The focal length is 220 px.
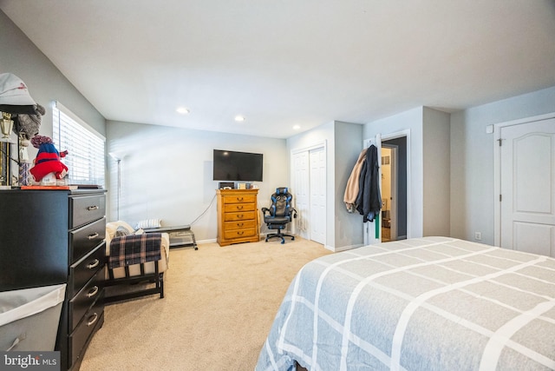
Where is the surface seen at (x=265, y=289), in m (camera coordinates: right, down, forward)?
(-0.13, 1.14, 2.44)

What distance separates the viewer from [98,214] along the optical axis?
64.5 inches

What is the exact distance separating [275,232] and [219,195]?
5.30ft

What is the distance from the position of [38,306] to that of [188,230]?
302 centimetres

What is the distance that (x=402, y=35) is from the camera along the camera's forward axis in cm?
165

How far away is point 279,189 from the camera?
192 inches

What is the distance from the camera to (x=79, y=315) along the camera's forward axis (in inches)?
53.7

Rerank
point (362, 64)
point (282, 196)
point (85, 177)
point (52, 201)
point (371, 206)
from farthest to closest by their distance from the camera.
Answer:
point (282, 196)
point (371, 206)
point (85, 177)
point (362, 64)
point (52, 201)

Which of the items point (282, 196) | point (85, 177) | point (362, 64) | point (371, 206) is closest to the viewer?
point (362, 64)

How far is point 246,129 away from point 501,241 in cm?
430

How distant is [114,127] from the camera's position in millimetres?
3826

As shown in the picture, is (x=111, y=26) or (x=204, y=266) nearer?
(x=111, y=26)

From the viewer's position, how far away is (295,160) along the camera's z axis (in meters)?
5.04

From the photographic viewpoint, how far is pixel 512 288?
928mm

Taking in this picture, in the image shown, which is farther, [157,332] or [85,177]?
[85,177]

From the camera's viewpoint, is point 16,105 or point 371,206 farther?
point 371,206

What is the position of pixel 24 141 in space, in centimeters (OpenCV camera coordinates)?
(-151, -26, 133)

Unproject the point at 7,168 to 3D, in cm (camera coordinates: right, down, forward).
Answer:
(-165, -11, 136)

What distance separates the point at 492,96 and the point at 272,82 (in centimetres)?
279

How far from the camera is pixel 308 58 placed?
1.95 metres

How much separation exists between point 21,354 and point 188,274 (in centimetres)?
194

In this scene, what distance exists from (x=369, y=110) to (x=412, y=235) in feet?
6.44

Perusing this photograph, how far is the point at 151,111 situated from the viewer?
335 centimetres
